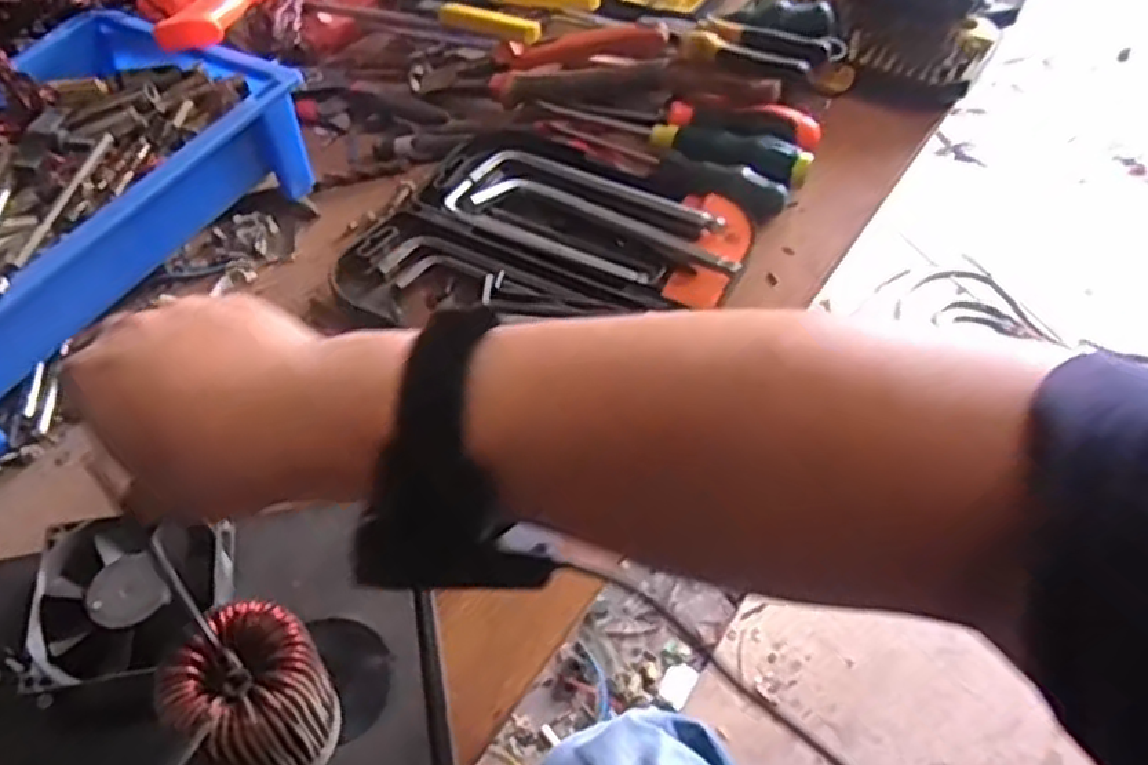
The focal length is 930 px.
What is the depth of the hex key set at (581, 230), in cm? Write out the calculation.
Edges: (445, 165), (733, 281)
Real size ≈ 19.7 cm
Size in pixels = √((733 − 445)² + (281 − 165)²) = 310 px
Depth = focal length × real size / size in pixels = 930 × 19.7 / 310 = 59.1 cm
